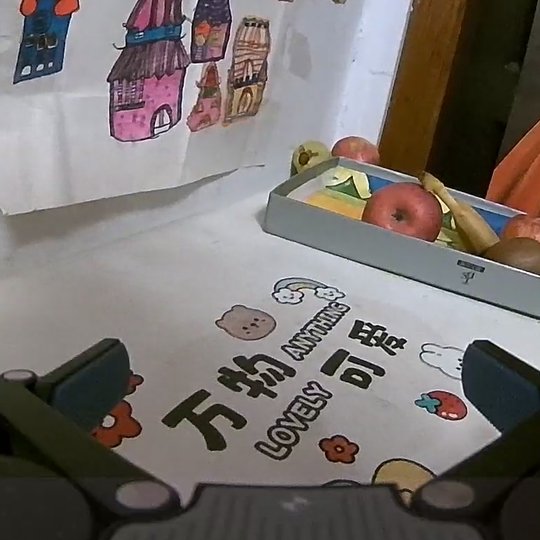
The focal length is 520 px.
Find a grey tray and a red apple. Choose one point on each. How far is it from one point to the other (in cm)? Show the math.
Grey tray: at (432, 260), depth: about 42.2 cm
Red apple: at (402, 211), depth: about 43.5 cm
Gap in the image plane: about 4.7 cm
Depth gap = 43.5 - 42.2 = 1.3 cm
Distance = sqrt(gap in the image plane^2 + depth gap^2) = sqrt(4.7^2 + 1.3^2) = 4.9 cm
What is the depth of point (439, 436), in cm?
24.6
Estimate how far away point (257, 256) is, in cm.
41.6
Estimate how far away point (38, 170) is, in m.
0.279
